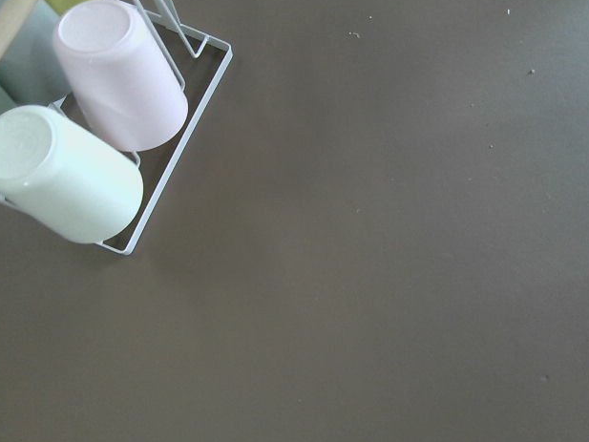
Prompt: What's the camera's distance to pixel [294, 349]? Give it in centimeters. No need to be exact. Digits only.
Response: 39

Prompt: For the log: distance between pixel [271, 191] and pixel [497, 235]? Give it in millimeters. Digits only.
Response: 215

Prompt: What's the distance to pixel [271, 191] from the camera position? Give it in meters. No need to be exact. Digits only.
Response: 0.42

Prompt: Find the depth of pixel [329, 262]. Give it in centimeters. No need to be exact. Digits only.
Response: 40

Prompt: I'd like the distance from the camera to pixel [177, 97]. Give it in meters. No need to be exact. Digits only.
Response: 0.32

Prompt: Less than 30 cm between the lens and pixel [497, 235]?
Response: nope

